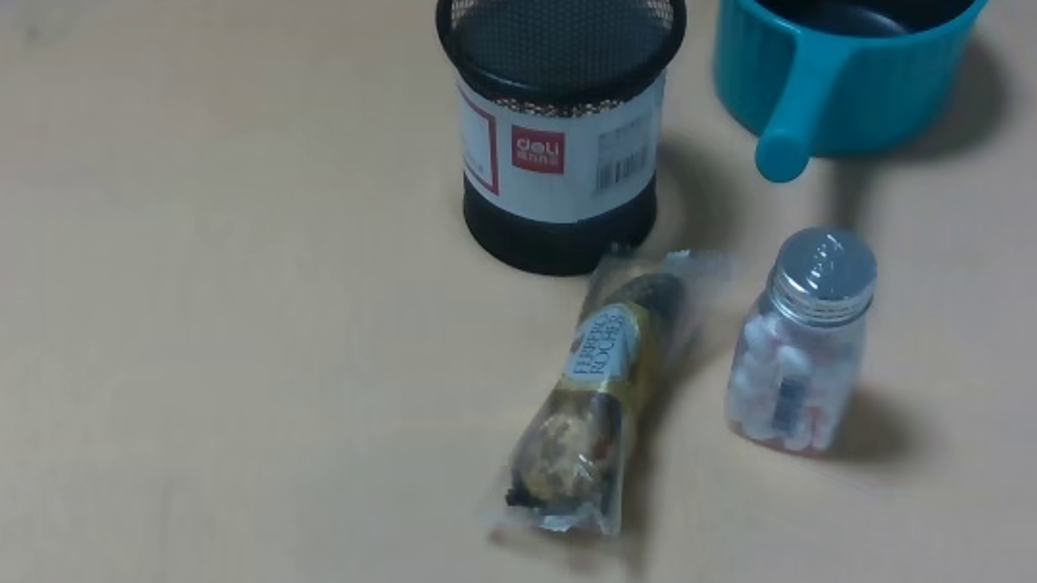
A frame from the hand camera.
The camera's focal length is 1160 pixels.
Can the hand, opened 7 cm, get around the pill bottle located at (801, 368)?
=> Yes.
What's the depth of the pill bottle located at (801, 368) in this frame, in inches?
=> 15.2 in.
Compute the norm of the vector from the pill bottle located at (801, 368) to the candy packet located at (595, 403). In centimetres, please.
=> 6.9 cm.
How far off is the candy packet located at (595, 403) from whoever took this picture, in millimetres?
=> 396 mm.
